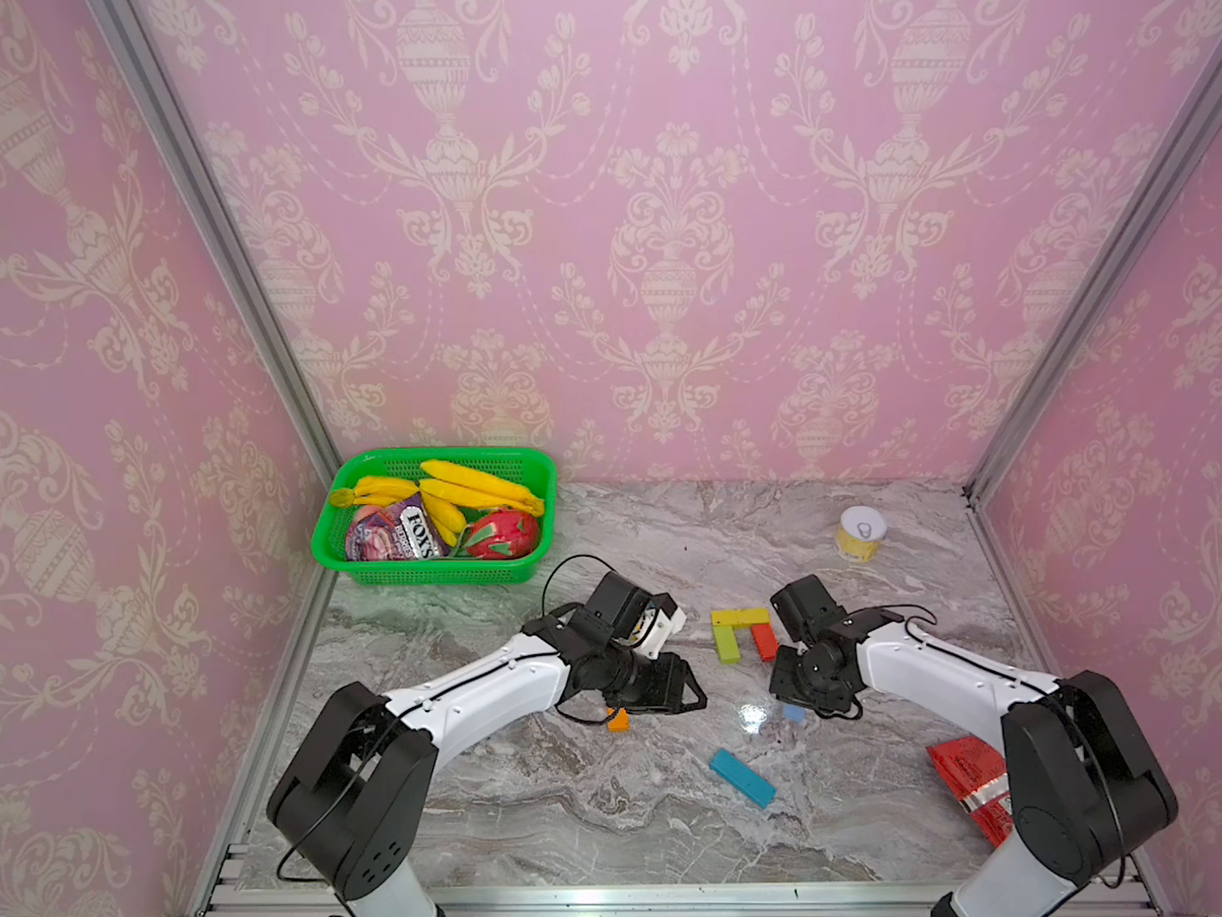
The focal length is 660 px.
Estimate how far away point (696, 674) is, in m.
0.993
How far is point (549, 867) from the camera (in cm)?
82.5
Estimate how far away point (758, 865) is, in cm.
82.3
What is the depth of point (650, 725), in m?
0.942
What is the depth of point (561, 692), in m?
0.630
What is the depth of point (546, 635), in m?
0.645
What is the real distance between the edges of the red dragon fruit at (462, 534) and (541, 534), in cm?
12.6
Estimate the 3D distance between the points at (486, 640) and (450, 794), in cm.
23.8
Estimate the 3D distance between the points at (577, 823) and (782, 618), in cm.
37.5
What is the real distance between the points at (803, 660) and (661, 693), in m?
0.180
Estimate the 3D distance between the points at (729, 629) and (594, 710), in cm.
24.4
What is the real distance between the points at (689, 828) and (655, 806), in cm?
5.1
